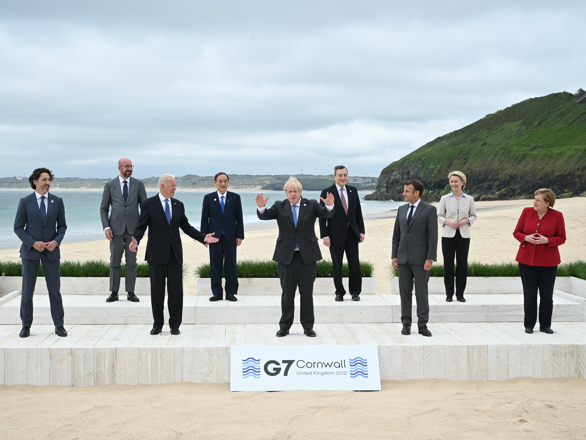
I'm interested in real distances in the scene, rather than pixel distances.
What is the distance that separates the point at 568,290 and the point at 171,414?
5720 millimetres

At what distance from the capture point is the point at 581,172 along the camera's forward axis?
45051 millimetres

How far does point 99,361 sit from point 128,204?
7.32 feet

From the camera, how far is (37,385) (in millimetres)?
4292

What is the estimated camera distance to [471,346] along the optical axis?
4546 millimetres

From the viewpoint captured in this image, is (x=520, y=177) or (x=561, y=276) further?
(x=520, y=177)

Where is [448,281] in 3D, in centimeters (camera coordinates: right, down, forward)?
(203, 80, 603)

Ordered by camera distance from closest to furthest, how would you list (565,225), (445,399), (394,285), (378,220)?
(445,399), (394,285), (565,225), (378,220)

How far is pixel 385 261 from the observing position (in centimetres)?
1161

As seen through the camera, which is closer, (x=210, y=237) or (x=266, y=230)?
(x=210, y=237)

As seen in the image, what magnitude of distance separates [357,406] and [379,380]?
0.47m

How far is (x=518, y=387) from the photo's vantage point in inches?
171

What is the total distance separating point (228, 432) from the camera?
3397mm

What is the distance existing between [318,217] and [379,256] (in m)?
6.87

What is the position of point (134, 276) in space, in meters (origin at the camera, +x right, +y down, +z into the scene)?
(-2.10, 0.75, 6.04)

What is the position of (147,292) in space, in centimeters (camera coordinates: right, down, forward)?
(-202, 101, 632)

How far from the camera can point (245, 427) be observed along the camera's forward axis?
3481mm

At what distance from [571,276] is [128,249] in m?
6.22

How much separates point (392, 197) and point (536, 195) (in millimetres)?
69271

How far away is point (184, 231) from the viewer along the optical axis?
508cm

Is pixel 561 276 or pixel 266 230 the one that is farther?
pixel 266 230

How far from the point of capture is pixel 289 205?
16.6 ft

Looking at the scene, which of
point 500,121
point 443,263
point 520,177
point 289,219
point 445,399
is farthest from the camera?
point 500,121
